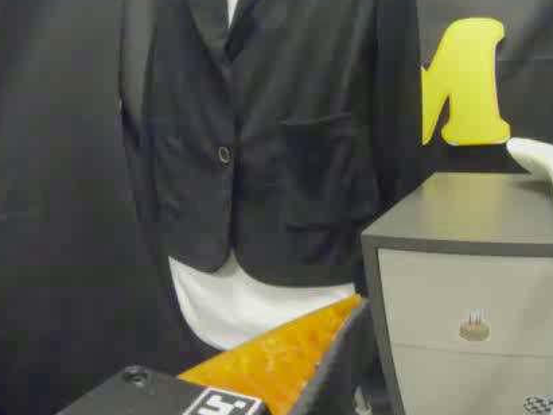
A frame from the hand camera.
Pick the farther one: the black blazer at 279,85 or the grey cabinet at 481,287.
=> It's the black blazer.
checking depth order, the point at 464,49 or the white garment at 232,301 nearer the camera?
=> Pretty sure it's the white garment at 232,301.
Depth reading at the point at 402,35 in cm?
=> Its depth is about 49.6 centimetres.
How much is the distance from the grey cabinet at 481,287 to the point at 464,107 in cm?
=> I'd say 57.0 centimetres.
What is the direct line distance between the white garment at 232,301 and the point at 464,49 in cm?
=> Straight line: 70.2 centimetres.
